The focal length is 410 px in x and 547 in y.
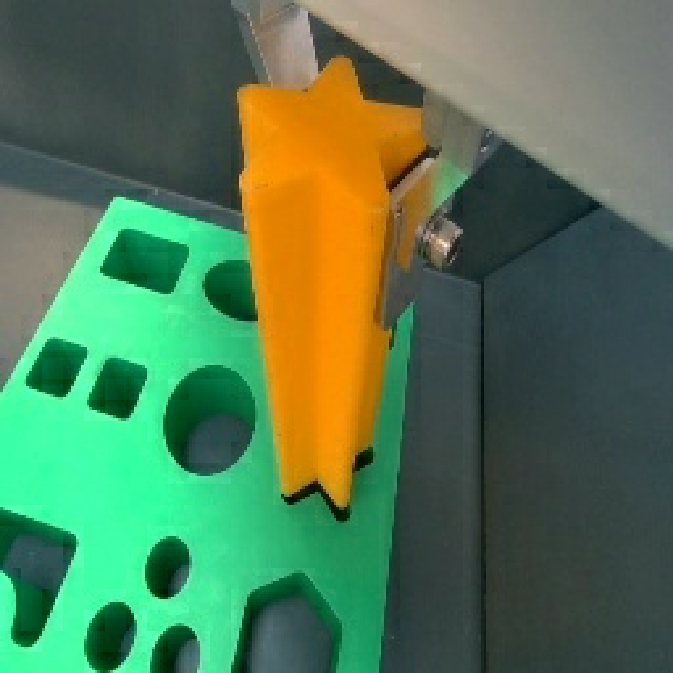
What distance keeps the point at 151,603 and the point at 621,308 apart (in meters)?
0.31

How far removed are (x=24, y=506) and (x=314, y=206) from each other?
8.06 inches

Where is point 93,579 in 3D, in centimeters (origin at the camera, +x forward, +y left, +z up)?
(19.8, 11.5, -8.9)

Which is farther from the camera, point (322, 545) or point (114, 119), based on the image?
point (114, 119)

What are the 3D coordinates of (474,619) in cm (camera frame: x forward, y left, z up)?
(25.4, -9.1, -13.3)

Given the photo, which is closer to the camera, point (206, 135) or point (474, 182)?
point (474, 182)

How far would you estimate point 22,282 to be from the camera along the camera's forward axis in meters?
0.32

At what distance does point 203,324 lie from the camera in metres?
0.27

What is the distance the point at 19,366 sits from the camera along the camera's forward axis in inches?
9.45

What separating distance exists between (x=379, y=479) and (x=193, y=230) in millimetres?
187

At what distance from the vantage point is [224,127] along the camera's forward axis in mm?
337

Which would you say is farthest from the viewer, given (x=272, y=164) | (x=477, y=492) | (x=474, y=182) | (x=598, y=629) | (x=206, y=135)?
(x=206, y=135)

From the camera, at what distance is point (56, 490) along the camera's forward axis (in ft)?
0.70

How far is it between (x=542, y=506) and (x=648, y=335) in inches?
4.00

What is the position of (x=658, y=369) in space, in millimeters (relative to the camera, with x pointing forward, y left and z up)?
(238, -193, -15)

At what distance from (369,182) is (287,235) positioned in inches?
0.93

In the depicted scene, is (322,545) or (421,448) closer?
(322,545)

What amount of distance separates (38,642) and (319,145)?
20.8 cm

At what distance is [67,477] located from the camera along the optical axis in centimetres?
21.7

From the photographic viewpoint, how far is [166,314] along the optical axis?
26.6 centimetres

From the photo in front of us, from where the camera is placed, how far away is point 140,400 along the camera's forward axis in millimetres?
239

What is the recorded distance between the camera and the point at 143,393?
242 mm

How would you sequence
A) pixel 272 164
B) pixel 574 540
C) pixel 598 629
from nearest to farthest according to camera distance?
pixel 272 164 → pixel 598 629 → pixel 574 540
